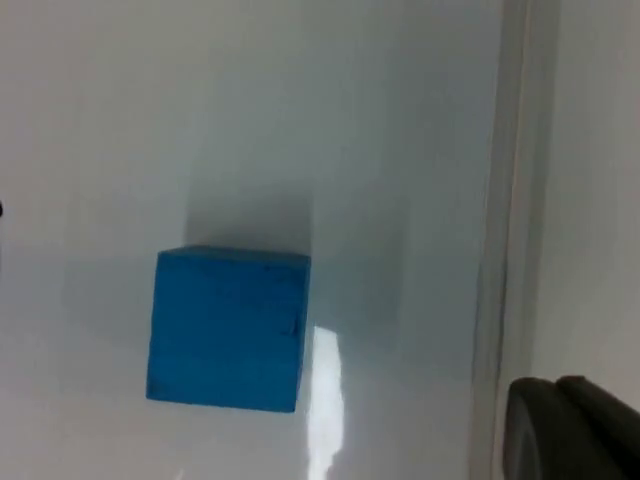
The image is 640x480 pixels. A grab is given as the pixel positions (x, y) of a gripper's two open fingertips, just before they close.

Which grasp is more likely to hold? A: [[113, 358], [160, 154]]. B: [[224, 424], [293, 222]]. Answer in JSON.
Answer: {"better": "B", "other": "slips"}

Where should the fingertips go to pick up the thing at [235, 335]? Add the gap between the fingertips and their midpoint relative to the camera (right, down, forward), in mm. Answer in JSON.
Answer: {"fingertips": [[146, 313], [337, 328]], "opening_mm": 71, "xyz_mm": [-29, 24, 226]}

